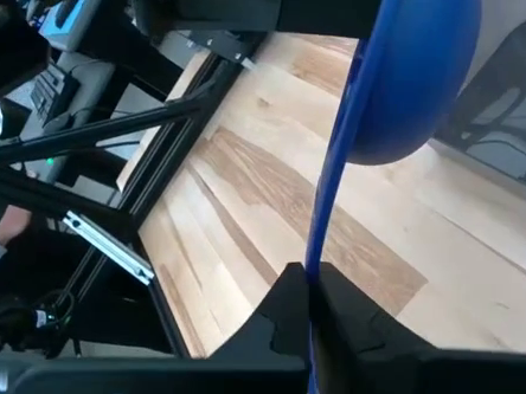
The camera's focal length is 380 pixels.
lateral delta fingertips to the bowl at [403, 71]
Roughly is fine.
19 mm right
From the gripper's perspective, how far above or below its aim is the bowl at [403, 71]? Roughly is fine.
56 mm up
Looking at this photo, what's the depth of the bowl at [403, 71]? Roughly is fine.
82 mm
